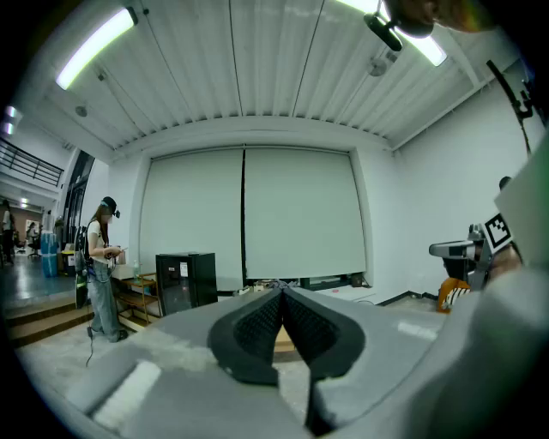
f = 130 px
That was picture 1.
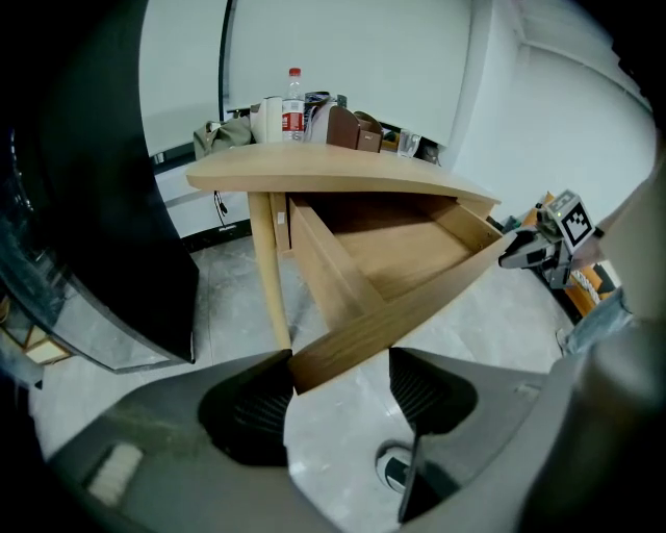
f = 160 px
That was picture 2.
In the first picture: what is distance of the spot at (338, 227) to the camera Roughly 1.69 m from the viewpoint.
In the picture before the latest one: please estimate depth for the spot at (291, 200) It's about 1.71 m away.
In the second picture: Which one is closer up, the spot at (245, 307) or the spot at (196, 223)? It looks like the spot at (245, 307) is nearer.
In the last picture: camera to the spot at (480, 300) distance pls Depth: 0.62 m.
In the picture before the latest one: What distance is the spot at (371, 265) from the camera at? 1.52 m from the camera.
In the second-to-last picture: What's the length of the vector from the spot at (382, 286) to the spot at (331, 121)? My estimate is 2.56 m.
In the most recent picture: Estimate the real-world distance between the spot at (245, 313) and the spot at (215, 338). It's about 0.13 m.
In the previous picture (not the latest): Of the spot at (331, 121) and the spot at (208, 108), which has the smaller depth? The spot at (208, 108) is nearer the lens.
